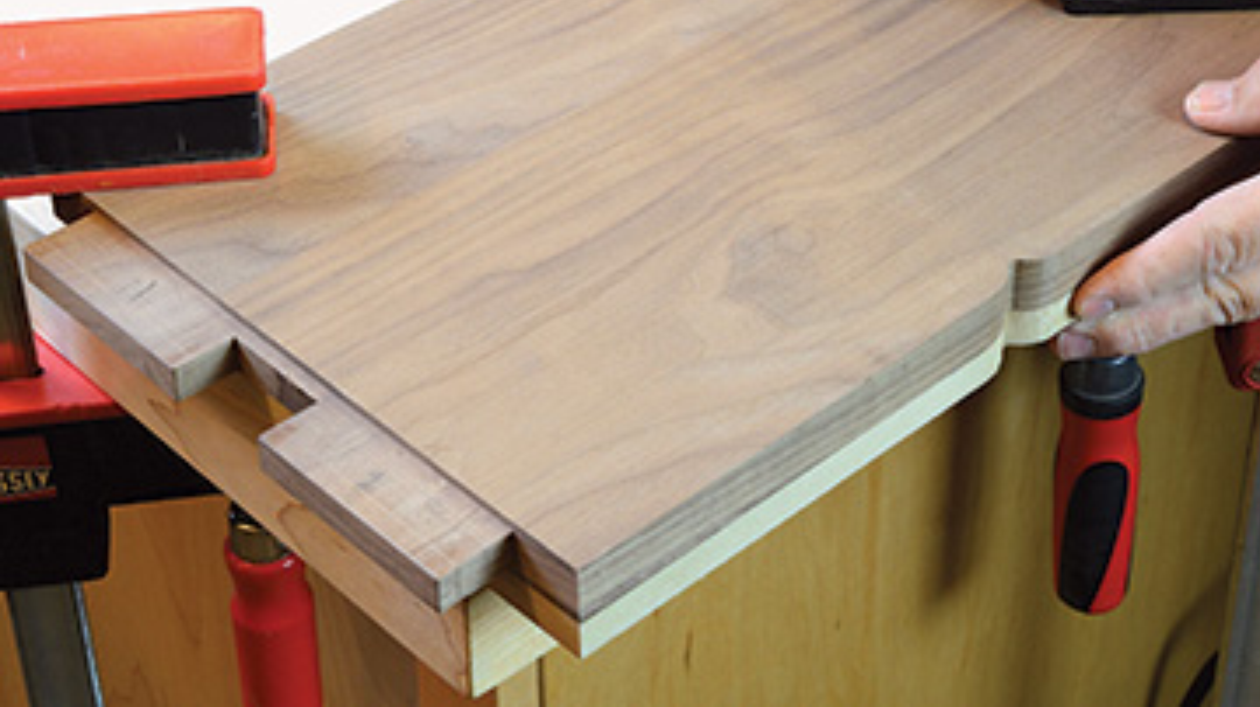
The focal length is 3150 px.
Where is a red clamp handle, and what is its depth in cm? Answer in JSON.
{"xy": [1097, 481], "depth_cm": 114.2}
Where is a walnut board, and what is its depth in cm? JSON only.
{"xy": [652, 229], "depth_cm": 99.8}
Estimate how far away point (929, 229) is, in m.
1.002
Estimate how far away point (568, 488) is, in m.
0.906
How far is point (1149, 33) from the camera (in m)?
1.102
